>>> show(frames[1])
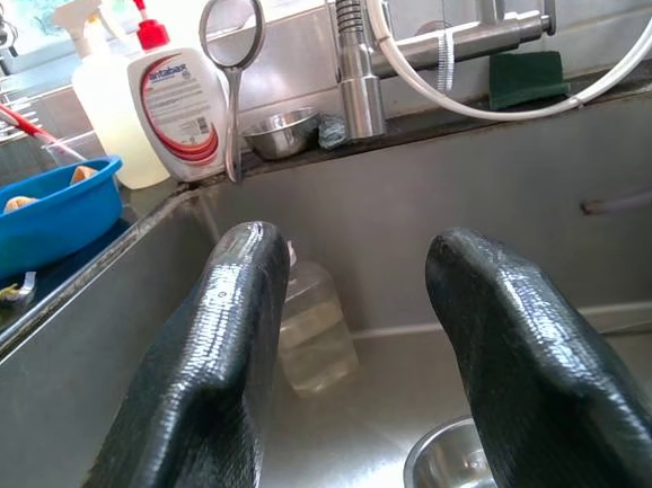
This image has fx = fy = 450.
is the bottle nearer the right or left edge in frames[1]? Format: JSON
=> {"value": "left"}
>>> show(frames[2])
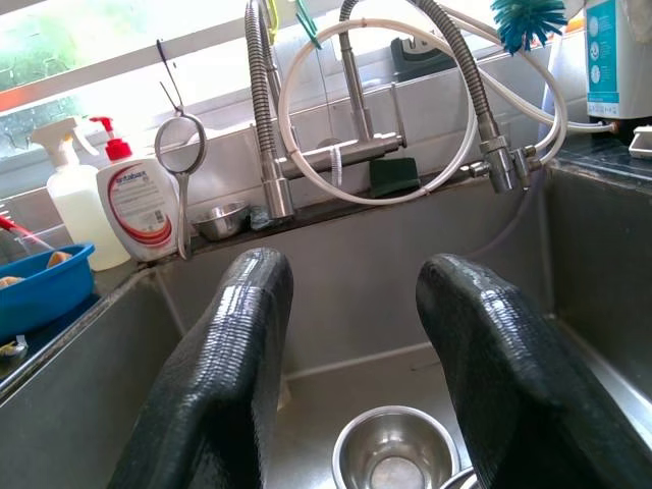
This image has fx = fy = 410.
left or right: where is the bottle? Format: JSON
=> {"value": "left"}
